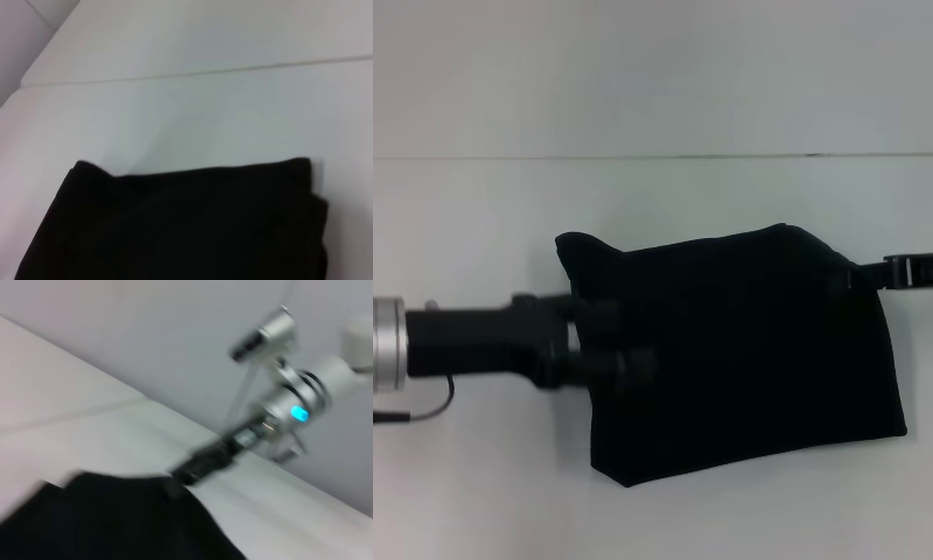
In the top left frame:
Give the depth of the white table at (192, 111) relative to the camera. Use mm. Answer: I'd estimate 399 millimeters.
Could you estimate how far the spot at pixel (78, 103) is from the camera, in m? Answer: The spot at pixel (78, 103) sits about 0.554 meters away.
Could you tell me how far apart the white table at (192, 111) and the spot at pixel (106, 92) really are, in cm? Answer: Around 18.5 centimeters.
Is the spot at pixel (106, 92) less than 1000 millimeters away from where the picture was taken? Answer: Yes.
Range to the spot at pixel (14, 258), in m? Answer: It's roughly 0.409 meters from the lens.
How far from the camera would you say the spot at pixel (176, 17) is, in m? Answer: Estimated at 0.553 meters.
